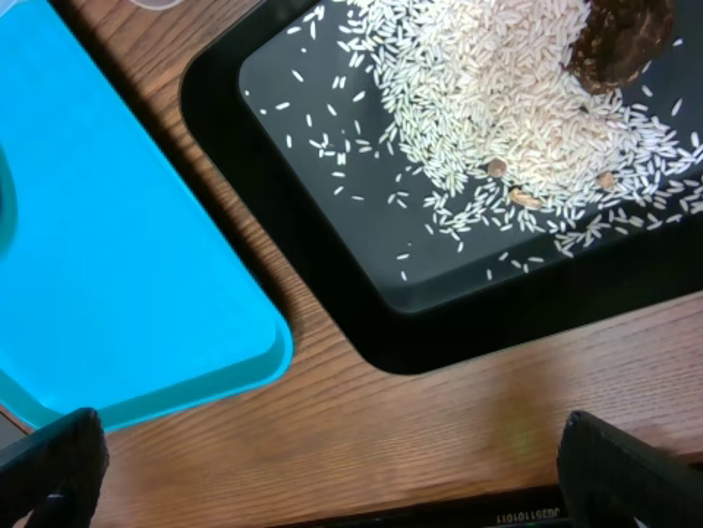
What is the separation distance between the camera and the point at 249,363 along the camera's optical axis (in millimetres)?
329

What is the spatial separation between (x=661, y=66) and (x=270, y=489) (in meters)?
0.418

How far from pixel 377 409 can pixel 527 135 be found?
213mm

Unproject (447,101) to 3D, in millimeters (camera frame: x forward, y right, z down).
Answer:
(213, 42, -72)

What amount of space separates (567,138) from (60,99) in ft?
0.840

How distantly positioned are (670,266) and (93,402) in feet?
1.398

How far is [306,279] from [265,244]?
0.055 metres

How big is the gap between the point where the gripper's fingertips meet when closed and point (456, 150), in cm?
16.6

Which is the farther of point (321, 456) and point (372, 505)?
point (372, 505)

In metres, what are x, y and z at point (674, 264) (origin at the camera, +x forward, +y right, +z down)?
(0.217, 0.144, 0.000)

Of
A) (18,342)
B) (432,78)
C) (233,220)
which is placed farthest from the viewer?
(18,342)

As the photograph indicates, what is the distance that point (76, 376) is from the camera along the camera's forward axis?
0.382 m

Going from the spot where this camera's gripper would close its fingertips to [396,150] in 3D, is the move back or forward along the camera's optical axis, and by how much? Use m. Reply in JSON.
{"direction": "forward", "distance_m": 0.135}

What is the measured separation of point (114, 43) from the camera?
22.7 centimetres

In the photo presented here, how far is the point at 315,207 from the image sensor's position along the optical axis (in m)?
0.254

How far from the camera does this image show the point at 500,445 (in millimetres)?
339

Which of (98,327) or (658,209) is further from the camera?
(98,327)

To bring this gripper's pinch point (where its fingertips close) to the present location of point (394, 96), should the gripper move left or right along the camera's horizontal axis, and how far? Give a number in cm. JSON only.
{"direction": "right", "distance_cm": 2.4}

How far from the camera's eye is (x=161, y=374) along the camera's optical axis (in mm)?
360

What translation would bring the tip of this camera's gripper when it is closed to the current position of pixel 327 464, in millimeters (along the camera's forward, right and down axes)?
(295, -16, 130)

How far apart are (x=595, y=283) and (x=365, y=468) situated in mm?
240

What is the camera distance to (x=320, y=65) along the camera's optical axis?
21.4cm

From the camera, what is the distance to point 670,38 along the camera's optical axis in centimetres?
18.7

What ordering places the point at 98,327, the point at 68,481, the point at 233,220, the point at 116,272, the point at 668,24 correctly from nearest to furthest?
the point at 68,481
the point at 668,24
the point at 233,220
the point at 116,272
the point at 98,327

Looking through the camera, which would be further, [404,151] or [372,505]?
[372,505]

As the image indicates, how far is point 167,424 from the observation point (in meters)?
0.400

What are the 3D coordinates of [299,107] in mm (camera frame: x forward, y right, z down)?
(227, -25, -75)
